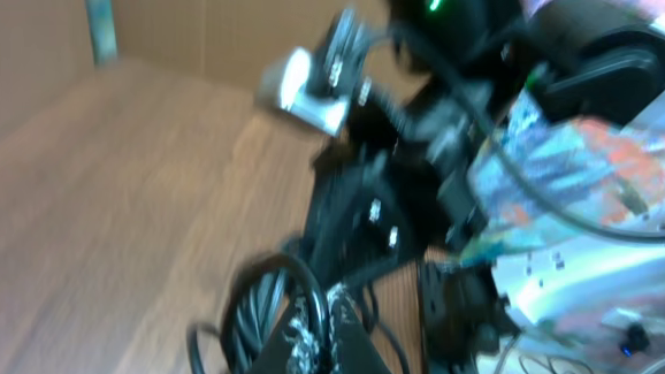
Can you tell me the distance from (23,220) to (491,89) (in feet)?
2.036

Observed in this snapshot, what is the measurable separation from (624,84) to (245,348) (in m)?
0.246

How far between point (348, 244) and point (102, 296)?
422 millimetres

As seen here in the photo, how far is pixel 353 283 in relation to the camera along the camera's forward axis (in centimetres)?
20.5

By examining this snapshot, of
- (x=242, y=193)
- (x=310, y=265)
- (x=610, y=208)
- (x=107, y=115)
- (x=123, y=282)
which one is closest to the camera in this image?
(x=310, y=265)

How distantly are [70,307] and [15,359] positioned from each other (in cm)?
6.9

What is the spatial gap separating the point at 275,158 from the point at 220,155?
107 millimetres

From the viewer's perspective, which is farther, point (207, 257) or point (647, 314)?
point (647, 314)

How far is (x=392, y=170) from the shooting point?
20.1 cm

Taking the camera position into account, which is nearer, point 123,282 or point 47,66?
point 123,282

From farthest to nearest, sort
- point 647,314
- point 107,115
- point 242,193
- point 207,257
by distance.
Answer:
point 647,314
point 107,115
point 242,193
point 207,257

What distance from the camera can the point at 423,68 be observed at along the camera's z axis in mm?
227

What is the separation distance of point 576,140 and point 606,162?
0.112m

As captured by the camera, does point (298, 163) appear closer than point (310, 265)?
No

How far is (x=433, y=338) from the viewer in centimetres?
50.1

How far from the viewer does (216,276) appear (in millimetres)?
532

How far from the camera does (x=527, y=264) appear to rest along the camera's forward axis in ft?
1.307

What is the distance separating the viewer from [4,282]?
45.5 centimetres

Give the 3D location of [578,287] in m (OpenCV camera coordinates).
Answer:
(0.240, 0.098, 0.368)

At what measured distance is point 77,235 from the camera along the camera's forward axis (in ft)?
1.722

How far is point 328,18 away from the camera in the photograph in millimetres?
772

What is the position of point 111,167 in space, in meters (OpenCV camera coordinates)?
(-0.379, -0.033, 0.629)

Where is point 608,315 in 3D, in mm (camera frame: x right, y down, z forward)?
(989, 463, 1354)
